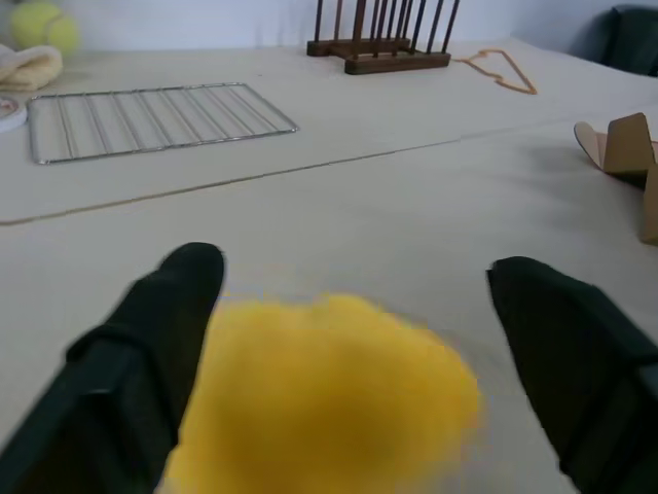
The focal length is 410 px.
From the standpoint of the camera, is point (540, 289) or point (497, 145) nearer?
point (540, 289)

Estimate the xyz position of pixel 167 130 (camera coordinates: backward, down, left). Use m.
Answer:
(-0.378, -0.112, 0.150)

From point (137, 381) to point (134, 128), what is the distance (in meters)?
0.373

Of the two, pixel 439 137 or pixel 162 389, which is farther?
pixel 439 137

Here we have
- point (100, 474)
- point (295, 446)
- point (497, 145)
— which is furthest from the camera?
point (497, 145)

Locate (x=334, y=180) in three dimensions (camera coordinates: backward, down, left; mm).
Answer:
(-322, -54, -6)

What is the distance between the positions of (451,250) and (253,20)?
531 millimetres

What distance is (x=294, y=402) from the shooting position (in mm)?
117

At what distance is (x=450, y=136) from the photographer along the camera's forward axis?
42.1 centimetres

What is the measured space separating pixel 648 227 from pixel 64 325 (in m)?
0.376

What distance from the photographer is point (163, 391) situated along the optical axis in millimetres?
68

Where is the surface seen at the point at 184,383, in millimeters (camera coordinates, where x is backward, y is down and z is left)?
(-75, 25, 27)

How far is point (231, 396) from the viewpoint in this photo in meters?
0.119

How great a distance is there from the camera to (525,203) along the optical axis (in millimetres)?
319

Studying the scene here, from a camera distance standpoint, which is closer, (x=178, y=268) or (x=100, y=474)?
(x=100, y=474)

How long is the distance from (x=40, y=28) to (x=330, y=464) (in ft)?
1.871

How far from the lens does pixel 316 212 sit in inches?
11.12

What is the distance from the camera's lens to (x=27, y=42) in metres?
0.460

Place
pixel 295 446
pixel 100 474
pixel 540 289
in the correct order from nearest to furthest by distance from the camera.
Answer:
pixel 100 474 < pixel 540 289 < pixel 295 446

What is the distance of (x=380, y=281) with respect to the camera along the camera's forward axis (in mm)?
229

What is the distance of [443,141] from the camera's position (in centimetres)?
40.7

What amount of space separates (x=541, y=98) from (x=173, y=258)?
2.039ft

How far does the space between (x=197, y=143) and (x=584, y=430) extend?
35.1 cm
